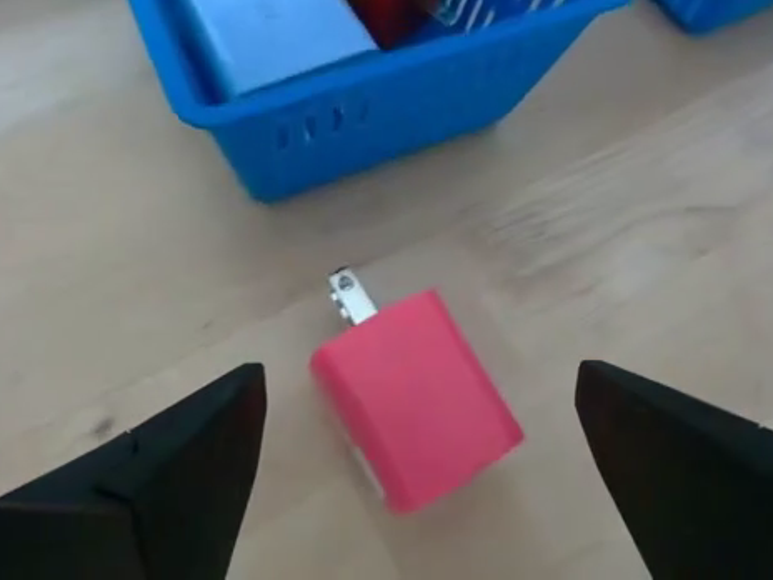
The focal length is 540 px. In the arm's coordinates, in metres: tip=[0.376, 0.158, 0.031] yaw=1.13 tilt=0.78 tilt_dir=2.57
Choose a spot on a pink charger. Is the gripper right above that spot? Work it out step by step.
Pink charger: pixel (433, 429)
Going straight down, the gripper lands at: (419, 380)
Error right in the picture ~ 0.003 m
Error up in the picture ~ -0.009 m
Picture right, in the arm's axes = (cos(yaw), sin(yaw)) = (cos(1.13), sin(1.13)) = (0.427, 0.904)
Picture up, in the arm's axes = (-sin(yaw), cos(yaw)) = (-0.904, 0.427)
Move = error right * picture right + error up * picture up = 0.003 * (0.427, 0.904) + (-0.009) * (-0.904, 0.427) = (0.009, -0.001) m
New position = tip + move = (0.376, 0.158) + (0.009, -0.001) = (0.385, 0.157) m
Length of the move = sqrt(0.009**2 + (-0.001)**2) = 0.009 m
Lined up (within 0.02 m)? 0.009 < 0.02, so yes
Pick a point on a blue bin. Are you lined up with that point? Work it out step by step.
Blue bin: pixel (304, 132)
Going straight down, the gripper lands at: (419, 380)
Error right in the picture ~ -0.026 m
Error up in the picture ~ 0.060 m
Picture right, in the arm's axes = (cos(yaw), sin(yaw)) = (cos(1.13), sin(1.13)) = (0.427, 0.904)
Picture up, in the arm's axes = (-sin(yaw), cos(yaw)) = (-0.904, 0.427)
Move = error right * picture right + error up * picture up = -0.026 * (0.427, 0.904) + 0.060 * (-0.904, 0.427) = (-0.065, 0.002) m
New position = tip + move = (0.376, 0.158) + (-0.065, 0.002) = (0.311, 0.160) m
Length of the move = sqrt((-0.065)**2 + 0.002**2) = 0.065 m
Lined up (within 0.02 m)? 0.065 >= 0.02, so no
